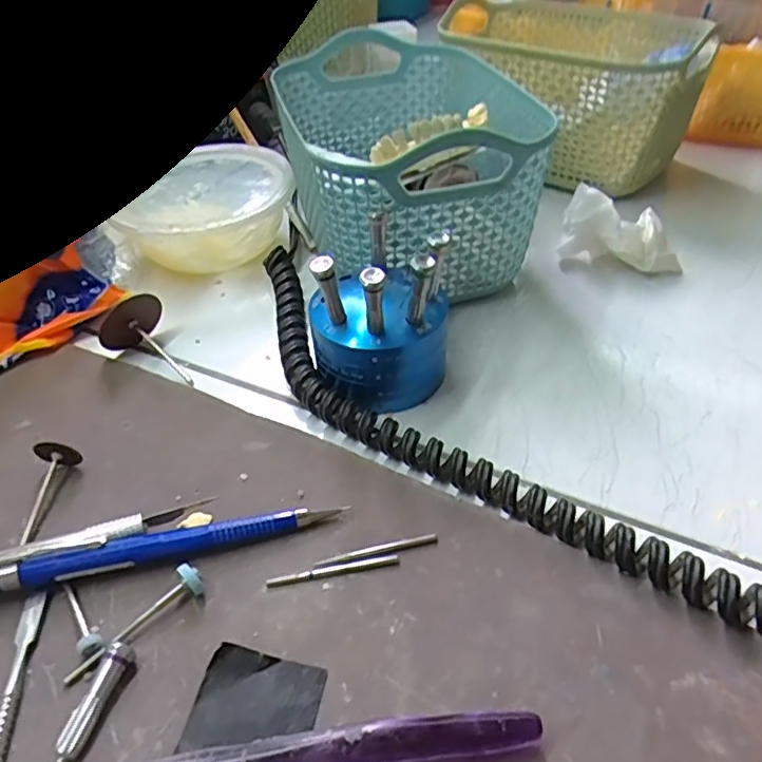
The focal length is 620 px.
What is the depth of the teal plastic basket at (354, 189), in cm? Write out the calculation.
Opposite edges: (279, 123), (558, 123)
Real size: about 15.3 cm
Size in the image = 558 - 279 = 279 px
Depth = focal length * real size / size in the image = 620 * 15.3 / 279 = 34.0 cm
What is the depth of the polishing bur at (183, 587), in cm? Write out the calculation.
Opposite edges: (67, 687), (190, 565)
Real size: about 5.4 cm
Size in the image = sqrt((190 - 67)^2 + (687 - 565)^2) = 173 px
Depth = focal length * real size / size in the image = 620 * 5.4 / 173 = 19.4 cm
